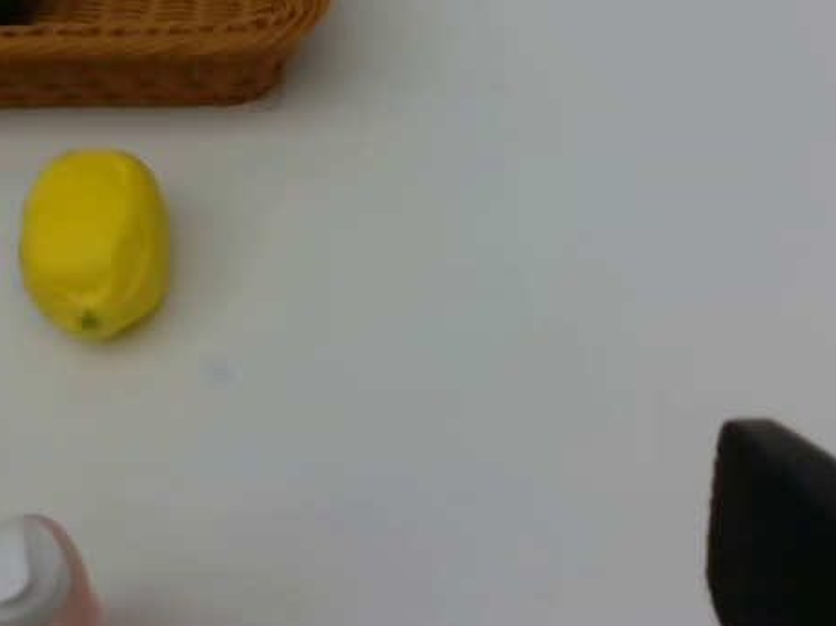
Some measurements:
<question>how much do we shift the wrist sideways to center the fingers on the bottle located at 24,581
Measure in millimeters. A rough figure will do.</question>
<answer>68 millimetres left</answer>
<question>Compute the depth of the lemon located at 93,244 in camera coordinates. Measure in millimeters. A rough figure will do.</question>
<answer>Roughly 422 millimetres</answer>
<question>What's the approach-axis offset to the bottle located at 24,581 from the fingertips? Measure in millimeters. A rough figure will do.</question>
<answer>Roughly 119 millimetres</answer>
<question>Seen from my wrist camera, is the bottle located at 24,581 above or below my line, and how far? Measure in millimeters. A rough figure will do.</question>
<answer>116 millimetres down</answer>
